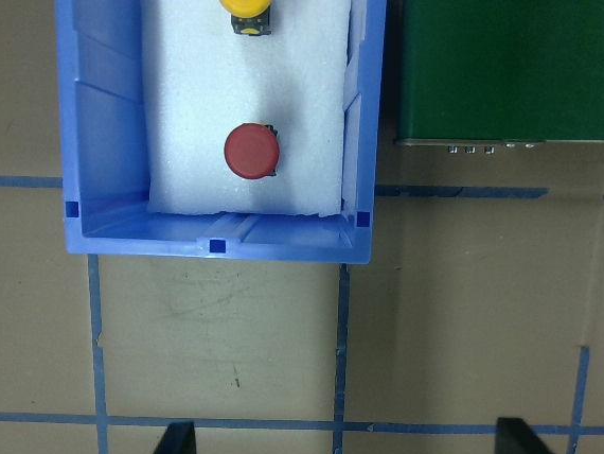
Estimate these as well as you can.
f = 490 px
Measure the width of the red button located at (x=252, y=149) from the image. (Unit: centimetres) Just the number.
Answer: 3.7
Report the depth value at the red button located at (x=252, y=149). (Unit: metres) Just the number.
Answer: 0.336
